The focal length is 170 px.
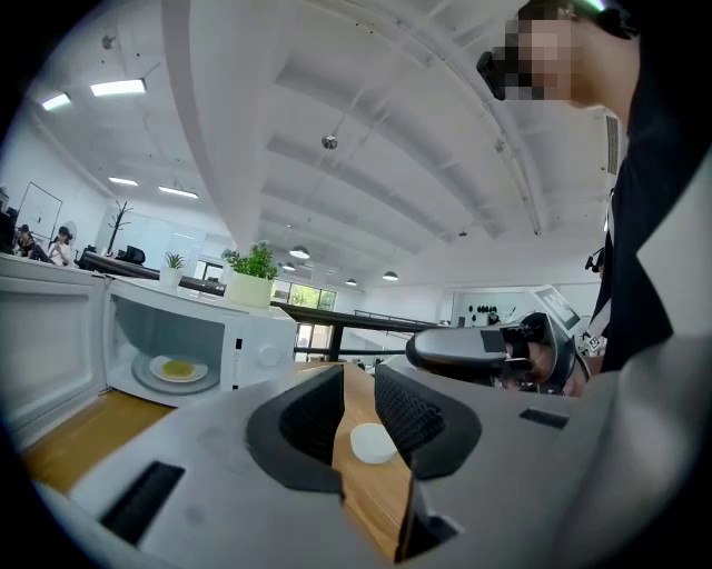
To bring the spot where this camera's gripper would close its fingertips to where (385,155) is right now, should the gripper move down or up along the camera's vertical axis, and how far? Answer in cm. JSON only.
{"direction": "up", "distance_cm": 231.9}

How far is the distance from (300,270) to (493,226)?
6.288 meters

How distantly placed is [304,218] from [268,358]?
4.864m

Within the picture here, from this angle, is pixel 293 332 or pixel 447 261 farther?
pixel 447 261

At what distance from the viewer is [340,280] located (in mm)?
6175

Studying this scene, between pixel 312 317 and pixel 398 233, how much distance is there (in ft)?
15.369

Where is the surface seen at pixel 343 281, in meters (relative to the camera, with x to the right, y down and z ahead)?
(-0.590, -0.111, 6.189)

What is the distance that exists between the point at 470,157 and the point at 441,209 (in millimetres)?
1599

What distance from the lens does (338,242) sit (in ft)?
17.648

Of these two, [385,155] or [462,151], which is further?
[385,155]

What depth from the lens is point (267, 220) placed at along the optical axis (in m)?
4.567

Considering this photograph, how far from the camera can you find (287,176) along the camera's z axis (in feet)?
10.445

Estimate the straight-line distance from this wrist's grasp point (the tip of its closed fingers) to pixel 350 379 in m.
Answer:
0.643

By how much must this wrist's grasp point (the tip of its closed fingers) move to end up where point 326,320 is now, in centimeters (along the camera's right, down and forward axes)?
(-18.6, 14.3, 78.6)

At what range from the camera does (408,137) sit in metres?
2.029

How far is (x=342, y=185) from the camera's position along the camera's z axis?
3.360 metres

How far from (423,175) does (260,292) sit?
3.480 meters

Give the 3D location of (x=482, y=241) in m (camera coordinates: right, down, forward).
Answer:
(3.628, -1.273, 4.242)

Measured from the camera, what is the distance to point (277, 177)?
3.224 m

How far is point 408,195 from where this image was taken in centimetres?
339.5

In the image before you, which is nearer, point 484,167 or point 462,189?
point 484,167

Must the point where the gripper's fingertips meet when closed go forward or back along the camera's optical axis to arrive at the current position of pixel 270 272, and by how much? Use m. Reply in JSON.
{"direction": "forward", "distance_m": 0.319}

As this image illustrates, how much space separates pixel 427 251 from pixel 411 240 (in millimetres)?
862

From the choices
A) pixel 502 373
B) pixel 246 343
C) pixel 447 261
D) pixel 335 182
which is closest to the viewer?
pixel 502 373

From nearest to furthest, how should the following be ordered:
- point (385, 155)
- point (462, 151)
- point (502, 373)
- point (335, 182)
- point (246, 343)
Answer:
1. point (502, 373)
2. point (246, 343)
3. point (462, 151)
4. point (385, 155)
5. point (335, 182)

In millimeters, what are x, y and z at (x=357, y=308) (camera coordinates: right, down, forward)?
(-53, 851, 5970)

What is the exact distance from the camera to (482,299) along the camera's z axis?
203.34 inches
